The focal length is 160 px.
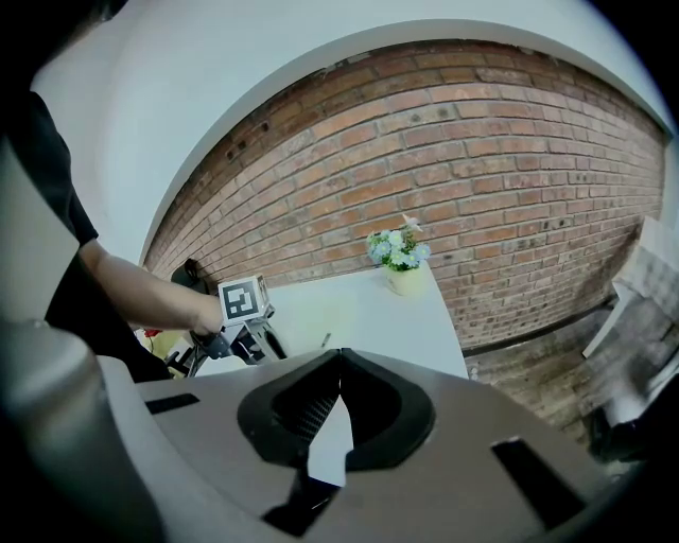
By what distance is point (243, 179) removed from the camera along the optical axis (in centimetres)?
53.4

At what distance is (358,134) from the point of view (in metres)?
0.39

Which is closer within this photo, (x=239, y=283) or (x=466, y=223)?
(x=239, y=283)

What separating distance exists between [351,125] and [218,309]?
0.57 meters

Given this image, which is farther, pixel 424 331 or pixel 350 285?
pixel 350 285

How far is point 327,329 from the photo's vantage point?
17.43 inches

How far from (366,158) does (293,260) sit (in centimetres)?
48.9

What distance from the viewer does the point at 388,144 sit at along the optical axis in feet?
1.28

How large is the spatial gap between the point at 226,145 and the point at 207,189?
9.50 inches

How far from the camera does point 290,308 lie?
1.973 ft

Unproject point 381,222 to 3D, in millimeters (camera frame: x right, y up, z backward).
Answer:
(136, 164, -521)

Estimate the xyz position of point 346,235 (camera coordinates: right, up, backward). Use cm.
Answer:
(2.0, 12.7, -57.7)

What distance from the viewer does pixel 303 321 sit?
0.51m

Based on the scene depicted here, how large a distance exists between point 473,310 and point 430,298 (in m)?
0.45

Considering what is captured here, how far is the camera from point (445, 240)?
496 mm

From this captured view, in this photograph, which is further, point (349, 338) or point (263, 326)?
point (349, 338)

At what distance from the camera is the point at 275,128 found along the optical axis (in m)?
0.41

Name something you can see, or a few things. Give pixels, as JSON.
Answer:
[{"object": "brick wall", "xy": [477, 160]}]
